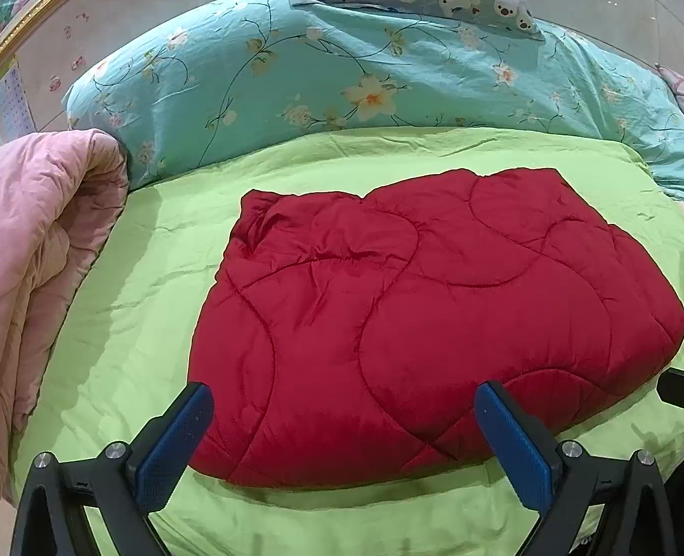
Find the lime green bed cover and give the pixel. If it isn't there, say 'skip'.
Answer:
column 123, row 306
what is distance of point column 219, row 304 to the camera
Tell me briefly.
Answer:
I'd estimate 25.0 cm.
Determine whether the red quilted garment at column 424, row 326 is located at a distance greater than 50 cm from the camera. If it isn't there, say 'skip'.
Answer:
No.
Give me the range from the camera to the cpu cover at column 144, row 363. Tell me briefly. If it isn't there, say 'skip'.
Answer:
skip
